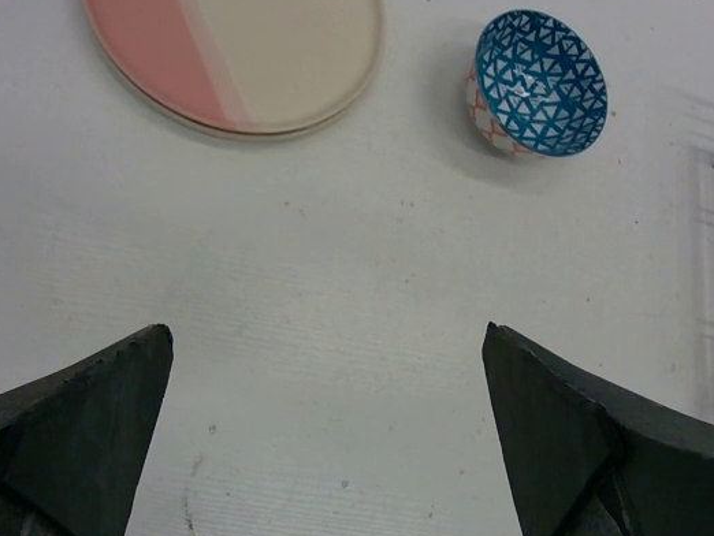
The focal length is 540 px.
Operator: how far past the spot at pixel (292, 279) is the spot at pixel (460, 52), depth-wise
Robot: How much farther the spot at pixel (460, 52) is than the spot at pixel (292, 279) from the camera: 3.4 in.
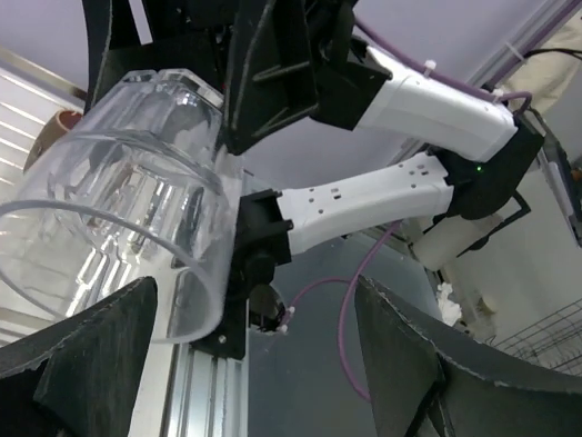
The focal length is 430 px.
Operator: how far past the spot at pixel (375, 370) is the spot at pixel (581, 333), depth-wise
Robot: How much farther the spot at pixel (581, 333) is than the spot at pixel (375, 370) from the camera: 80.3 in.
